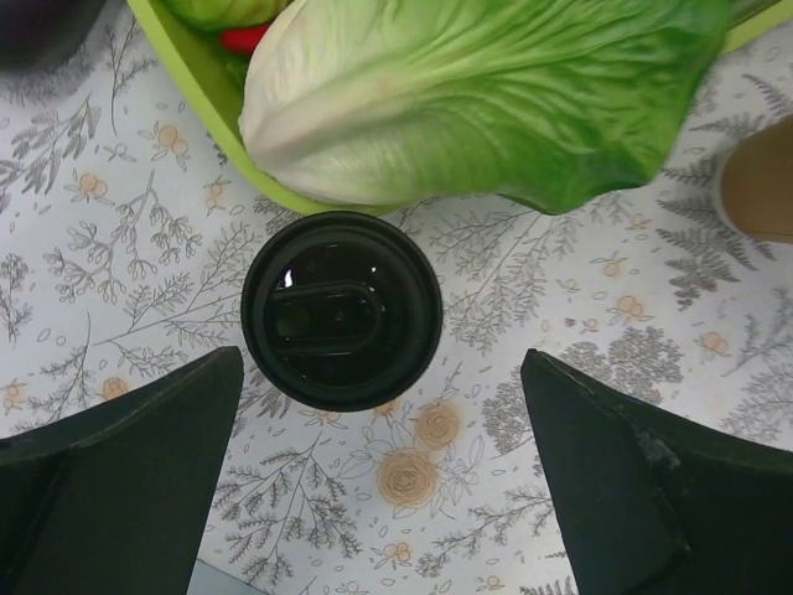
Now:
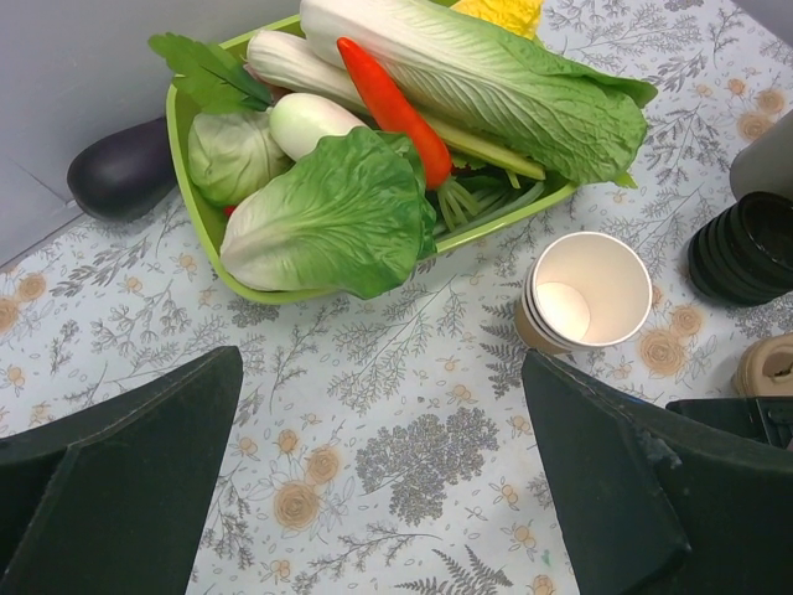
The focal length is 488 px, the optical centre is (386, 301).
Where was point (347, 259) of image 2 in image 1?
[538, 144]
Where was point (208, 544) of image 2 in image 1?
[298, 535]
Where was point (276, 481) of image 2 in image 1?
[375, 452]
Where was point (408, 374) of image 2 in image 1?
[549, 288]
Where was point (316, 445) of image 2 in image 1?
[424, 400]
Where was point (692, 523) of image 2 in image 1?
on the gripper
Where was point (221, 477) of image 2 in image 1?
[297, 455]
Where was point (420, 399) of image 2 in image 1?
[569, 322]
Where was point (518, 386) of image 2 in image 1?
[713, 289]
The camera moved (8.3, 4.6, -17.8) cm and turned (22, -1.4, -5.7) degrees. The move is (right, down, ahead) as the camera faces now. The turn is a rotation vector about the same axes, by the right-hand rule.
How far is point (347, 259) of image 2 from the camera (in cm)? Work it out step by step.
Same point in image 1: (538, 144)
Lens distortion: small
Without the rotation = (538, 144) rotated by (-22, 1.4, 5.7) degrees = (550, 352)
Shift in x = 550 − 347 = 203 px
Pixels from centre = 550 − 386 = 164 px
Depth = (focal length × move right − pixels from centre × move ahead) / shift = (488 × 8.3 − 164 × (-17.8)) / 203 = (4050.4 − (-2919.2)) / 203 = 6969.6 / 203 = 34.3 cm
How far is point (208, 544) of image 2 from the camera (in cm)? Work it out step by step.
Same point in image 1: (298, 535)
Lens distortion: small
Without the rotation = (298, 535) rotated by (-22, 1.4, 5.7) degrees = (242, 818)
Shift in y = 818 − 544 = 274 px
Pixels from centre = 818 − 301 = 517 px
Depth = (focal length × move down − pixels from centre × move ahead) / shift = (488 × 4.6 − 517 × (-17.8)) / 274 = (2244.8 − (-9202.6)) / 274 = 11447.4 / 274 = 41.8 cm
